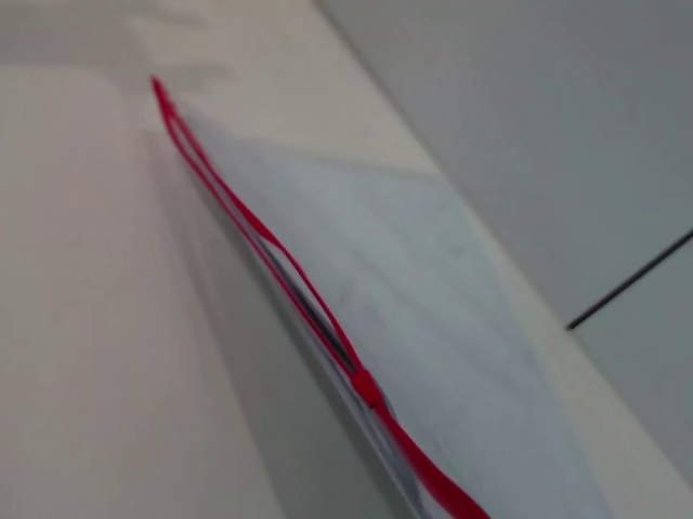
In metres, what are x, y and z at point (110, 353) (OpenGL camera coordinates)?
(-0.096, -0.036, -0.260)

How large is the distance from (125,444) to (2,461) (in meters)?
0.040

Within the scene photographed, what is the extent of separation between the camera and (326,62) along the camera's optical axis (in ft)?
1.584

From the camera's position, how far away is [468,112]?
468mm

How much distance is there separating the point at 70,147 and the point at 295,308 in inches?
5.14

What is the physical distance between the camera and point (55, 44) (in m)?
0.351

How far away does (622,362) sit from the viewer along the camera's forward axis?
42.4 cm

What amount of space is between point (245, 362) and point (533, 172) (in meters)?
0.250

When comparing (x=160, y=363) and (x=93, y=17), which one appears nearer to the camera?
(x=160, y=363)

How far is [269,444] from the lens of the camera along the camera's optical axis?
270mm

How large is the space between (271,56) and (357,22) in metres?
0.105

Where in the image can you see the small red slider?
[366, 386]

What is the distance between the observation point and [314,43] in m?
0.489

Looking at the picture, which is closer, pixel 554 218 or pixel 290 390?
pixel 290 390

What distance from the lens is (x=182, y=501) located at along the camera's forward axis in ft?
0.790

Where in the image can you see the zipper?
(260, 233)

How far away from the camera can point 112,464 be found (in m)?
0.237

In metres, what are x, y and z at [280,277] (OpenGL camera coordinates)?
(-0.037, -0.008, -0.329)
